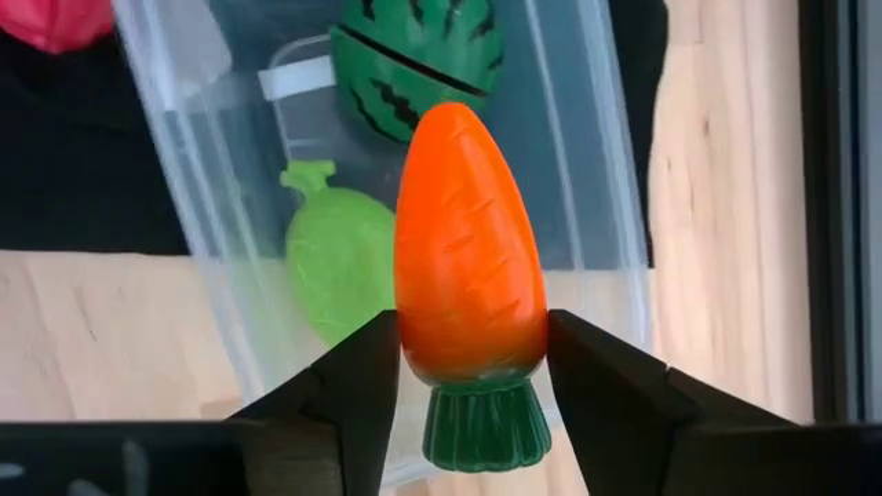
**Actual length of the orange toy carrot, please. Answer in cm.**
8 cm

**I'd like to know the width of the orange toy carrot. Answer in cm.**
3 cm

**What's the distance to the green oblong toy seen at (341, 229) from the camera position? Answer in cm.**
16 cm

